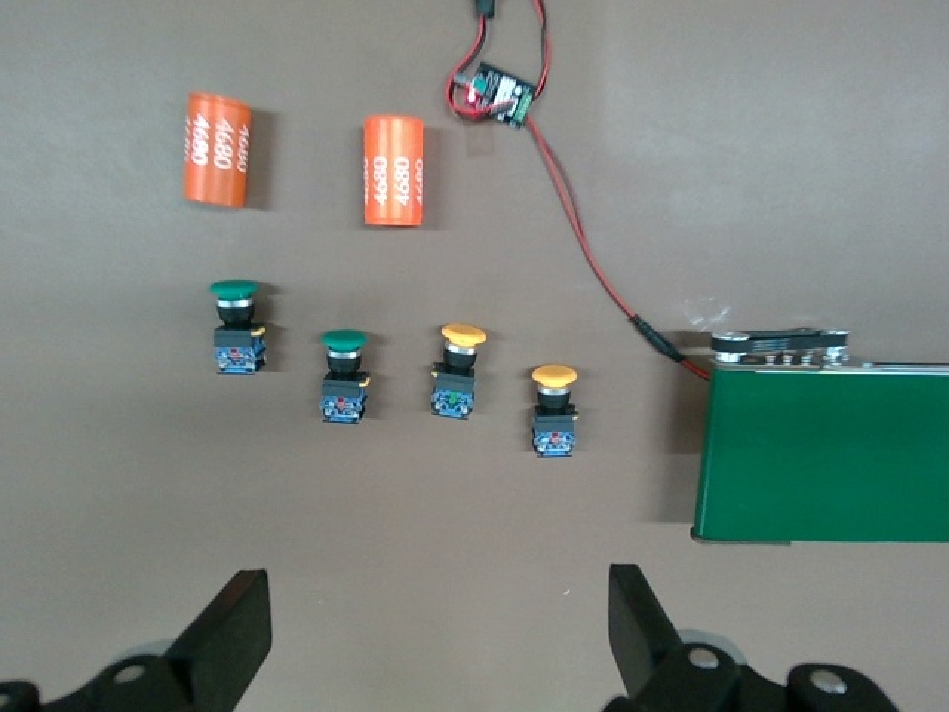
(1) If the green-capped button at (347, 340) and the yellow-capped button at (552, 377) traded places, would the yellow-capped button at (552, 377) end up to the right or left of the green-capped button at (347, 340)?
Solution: left
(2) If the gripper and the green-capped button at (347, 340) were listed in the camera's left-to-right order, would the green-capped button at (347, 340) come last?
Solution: no
